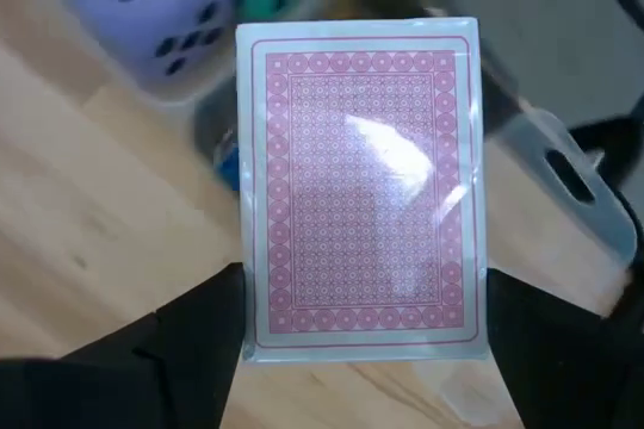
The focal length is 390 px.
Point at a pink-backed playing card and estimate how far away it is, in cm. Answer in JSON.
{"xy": [358, 192], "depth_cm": 10.2}
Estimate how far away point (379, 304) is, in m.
0.101
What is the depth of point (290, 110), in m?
0.103
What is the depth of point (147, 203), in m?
0.284
